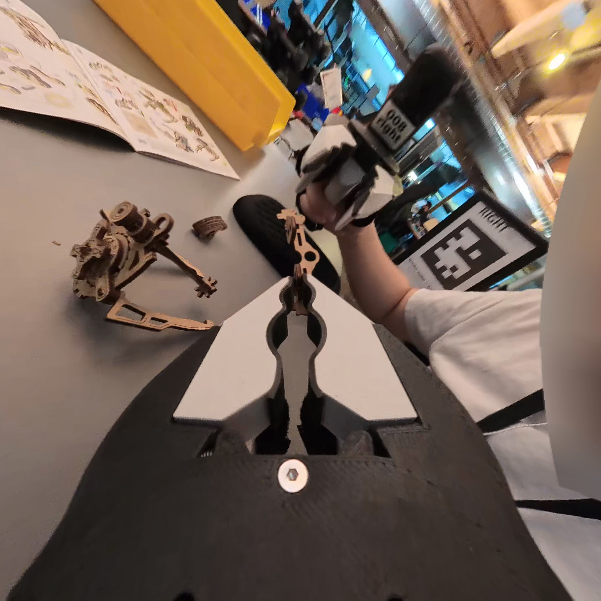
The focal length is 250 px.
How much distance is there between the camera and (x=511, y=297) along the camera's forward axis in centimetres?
34.3

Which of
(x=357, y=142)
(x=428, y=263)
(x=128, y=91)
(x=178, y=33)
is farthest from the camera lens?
(x=428, y=263)

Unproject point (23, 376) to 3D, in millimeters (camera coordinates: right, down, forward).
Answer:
(-119, 32, 108)

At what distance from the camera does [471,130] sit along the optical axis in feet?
15.953

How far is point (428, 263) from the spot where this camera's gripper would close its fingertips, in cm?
68.4

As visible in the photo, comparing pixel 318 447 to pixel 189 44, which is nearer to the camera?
pixel 318 447

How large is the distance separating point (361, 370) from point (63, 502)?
4.95 inches

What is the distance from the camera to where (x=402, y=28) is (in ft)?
14.482

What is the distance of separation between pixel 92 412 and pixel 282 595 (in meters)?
0.125

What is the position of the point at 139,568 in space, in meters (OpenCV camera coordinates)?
(-0.025, 0.042, 0.040)

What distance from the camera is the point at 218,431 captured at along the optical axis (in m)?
0.063

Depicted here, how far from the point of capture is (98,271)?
130mm

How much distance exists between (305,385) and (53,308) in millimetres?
184

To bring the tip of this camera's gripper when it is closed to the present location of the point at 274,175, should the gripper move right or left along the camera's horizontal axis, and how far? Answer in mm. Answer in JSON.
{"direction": "left", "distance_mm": 50}

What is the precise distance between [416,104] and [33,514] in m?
0.370

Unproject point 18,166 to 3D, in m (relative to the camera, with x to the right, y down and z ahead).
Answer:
(-0.172, -0.081, 0.154)

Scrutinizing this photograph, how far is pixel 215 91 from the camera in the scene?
0.389 meters

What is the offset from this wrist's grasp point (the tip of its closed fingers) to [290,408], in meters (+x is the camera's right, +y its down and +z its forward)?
(-0.007, 0.103, 0.054)

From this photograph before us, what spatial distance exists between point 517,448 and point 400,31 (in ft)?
21.825

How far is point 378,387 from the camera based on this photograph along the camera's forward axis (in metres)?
0.072

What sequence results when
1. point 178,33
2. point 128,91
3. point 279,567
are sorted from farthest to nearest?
1. point 178,33
2. point 128,91
3. point 279,567

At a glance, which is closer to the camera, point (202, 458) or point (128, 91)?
point (202, 458)

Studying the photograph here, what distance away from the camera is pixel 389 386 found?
0.237 feet

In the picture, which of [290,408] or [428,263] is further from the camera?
[428,263]

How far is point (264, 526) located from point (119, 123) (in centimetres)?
33.3

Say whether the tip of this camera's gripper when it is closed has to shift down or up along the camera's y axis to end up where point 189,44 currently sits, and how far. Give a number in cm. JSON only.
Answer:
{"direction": "up", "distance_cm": 34.8}

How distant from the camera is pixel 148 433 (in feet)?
0.202
